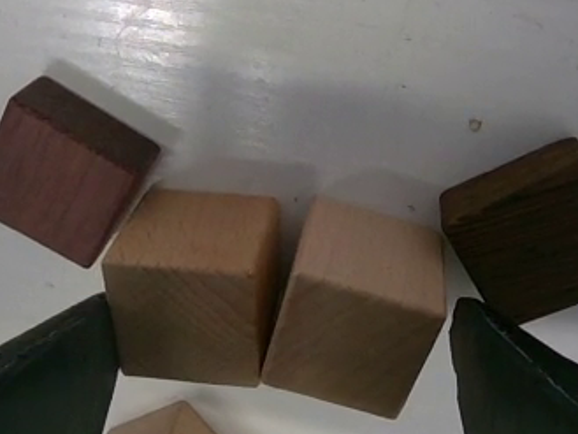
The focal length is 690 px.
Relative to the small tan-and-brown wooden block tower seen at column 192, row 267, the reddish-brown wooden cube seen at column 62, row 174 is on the left in the image.
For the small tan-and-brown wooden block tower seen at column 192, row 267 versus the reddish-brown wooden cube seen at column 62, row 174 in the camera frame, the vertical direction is down.
